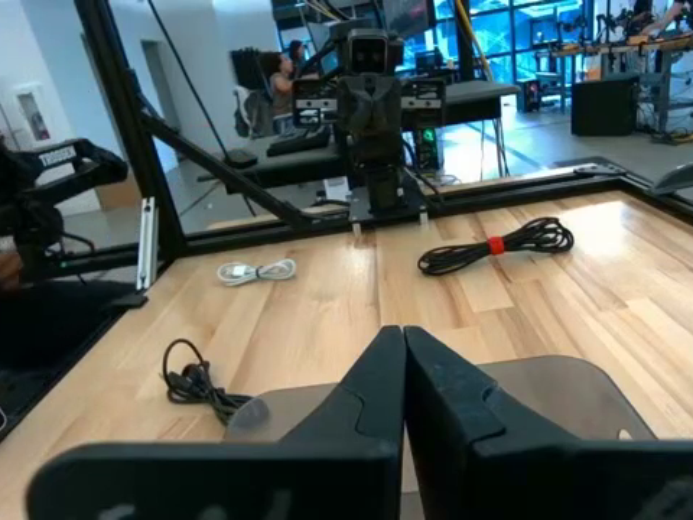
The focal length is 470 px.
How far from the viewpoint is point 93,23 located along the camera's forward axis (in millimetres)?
666

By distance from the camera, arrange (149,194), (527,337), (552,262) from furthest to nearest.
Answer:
1. (149,194)
2. (552,262)
3. (527,337)

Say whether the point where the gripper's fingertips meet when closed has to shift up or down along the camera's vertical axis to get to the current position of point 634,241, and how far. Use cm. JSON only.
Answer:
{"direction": "up", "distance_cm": 4.1}

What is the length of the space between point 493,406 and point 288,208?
73.2 cm

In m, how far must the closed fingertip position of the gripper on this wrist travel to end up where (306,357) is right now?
0.350

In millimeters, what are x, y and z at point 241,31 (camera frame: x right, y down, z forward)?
(-990, -2172, 4490)

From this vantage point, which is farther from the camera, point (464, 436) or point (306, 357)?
point (306, 357)

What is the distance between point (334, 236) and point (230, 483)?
0.734 m

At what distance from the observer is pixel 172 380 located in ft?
1.420

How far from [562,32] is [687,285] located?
4.809m

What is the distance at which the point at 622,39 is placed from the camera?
4.038m

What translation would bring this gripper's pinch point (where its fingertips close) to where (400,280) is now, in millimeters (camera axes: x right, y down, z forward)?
(50, 6, 455)

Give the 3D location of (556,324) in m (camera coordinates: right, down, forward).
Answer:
(0.192, 0.059, 0.420)

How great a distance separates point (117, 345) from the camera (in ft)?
1.774

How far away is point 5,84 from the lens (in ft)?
13.023

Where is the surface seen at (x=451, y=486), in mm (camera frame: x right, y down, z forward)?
(16, 34, 69)

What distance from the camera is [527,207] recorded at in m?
0.729

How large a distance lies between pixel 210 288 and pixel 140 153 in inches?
9.74

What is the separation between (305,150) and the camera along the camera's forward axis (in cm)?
126.0

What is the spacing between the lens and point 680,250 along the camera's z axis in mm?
505

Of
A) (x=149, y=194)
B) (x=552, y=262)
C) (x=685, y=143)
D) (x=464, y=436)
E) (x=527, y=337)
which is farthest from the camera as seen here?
(x=685, y=143)

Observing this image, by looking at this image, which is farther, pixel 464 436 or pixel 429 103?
pixel 429 103

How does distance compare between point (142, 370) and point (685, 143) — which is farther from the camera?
point (685, 143)

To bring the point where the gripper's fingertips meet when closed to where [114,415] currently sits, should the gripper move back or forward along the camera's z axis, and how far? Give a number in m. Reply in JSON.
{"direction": "forward", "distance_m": 0.305}

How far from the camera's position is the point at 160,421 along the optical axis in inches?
15.55

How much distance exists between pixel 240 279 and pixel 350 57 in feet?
1.059

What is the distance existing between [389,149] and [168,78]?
4419mm
